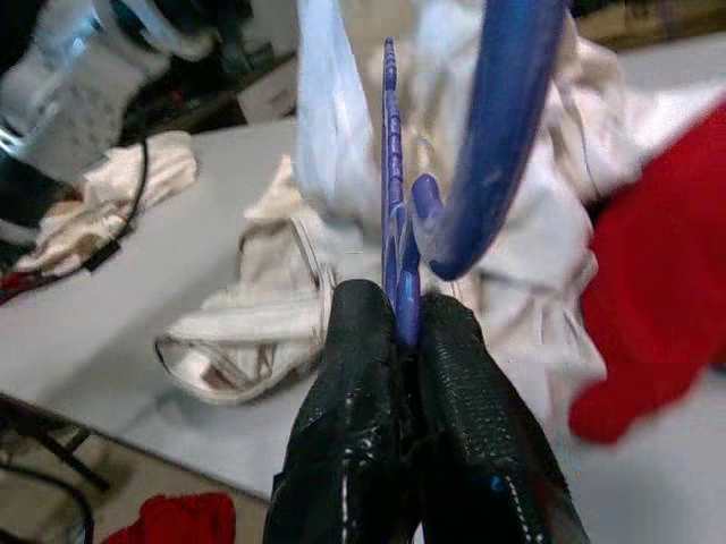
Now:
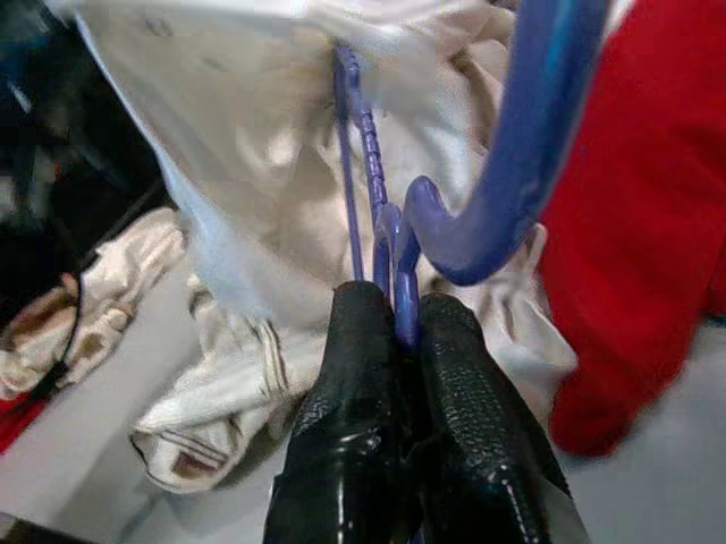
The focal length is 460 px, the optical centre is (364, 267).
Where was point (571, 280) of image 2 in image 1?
[613, 305]
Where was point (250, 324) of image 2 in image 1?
[311, 269]
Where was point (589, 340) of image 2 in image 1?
[623, 356]
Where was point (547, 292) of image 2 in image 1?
[590, 309]
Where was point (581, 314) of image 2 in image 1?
[620, 334]
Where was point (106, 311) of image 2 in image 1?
[106, 215]
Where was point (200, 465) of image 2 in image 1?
[226, 381]
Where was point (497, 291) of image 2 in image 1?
[541, 301]
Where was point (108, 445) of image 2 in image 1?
[104, 344]
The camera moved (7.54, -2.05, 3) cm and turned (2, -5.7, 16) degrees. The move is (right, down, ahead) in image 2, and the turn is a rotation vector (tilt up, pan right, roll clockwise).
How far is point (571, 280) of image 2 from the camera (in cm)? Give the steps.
Match in image 1: (613, 305)
Lens distortion: small
Corrected for the turn = (613, 305) rotated by (-2, 5.7, -16) degrees = (679, 243)
Disparity in x = 679 - 571 = 108 px
Pixels from centre = 679 - 364 = 315 px
Depth = (focal length * move right - pixels from centre * move ahead) / disparity = (460 * 7.54 - 315 * 3) / 108 = (3468.4 - 945) / 108 = 2523.4 / 108 = 23.4 cm
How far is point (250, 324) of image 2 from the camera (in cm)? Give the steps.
Match in image 1: (311, 269)
Lens distortion: small
Corrected for the turn = (311, 269) rotated by (-2, 5.7, -16) degrees = (361, 293)
Disparity in x = 361 - 250 = 111 px
Pixels from centre = 361 - 364 = -3 px
Depth = (focal length * move right - pixels from centre * move ahead) / disparity = (460 * 7.54 - (-3) * 3) / 111 = (3468.4 - (-9)) / 111 = 3477.4 / 111 = 31.3 cm
